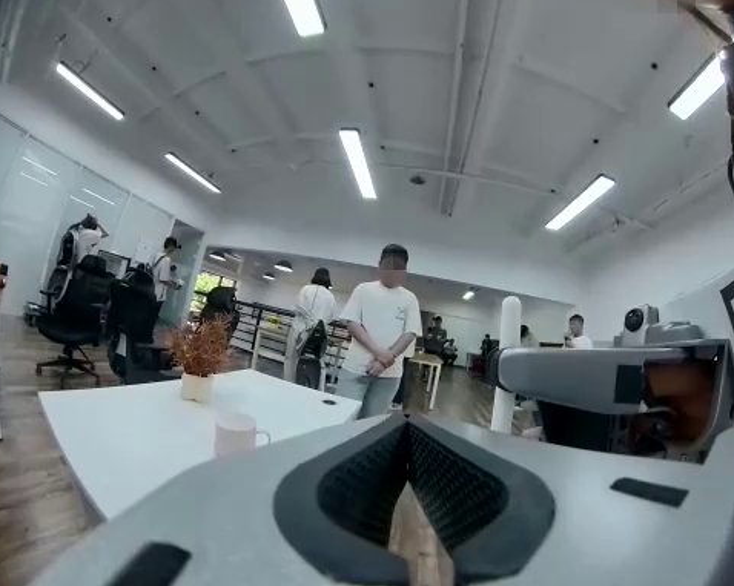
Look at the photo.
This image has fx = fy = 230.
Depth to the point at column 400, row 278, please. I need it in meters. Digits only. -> 1.5
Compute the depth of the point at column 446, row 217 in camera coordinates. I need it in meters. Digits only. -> 4.0
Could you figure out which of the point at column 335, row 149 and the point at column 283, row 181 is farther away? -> point at column 283, row 181
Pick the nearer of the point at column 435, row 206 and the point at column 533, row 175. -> point at column 533, row 175
